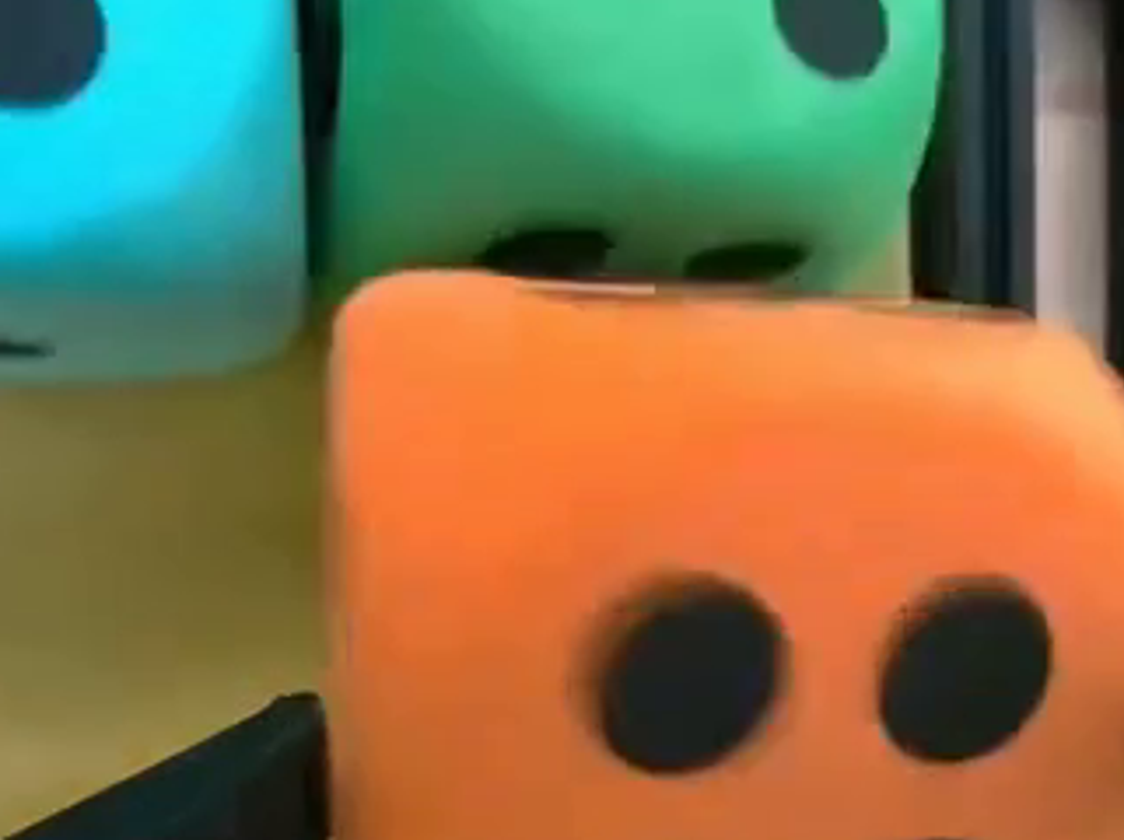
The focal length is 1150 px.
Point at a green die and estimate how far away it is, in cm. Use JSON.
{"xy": [639, 103], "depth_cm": 13.1}
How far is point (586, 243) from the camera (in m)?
0.143
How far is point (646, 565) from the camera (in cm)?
9.2
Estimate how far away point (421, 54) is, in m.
0.127
